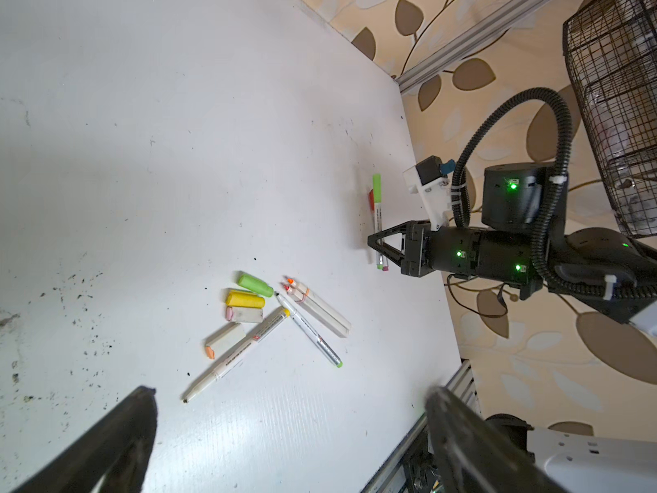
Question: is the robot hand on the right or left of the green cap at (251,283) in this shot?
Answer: right

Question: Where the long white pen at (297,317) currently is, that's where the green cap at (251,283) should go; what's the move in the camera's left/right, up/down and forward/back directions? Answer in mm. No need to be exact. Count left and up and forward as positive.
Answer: (-48, -42, +39)

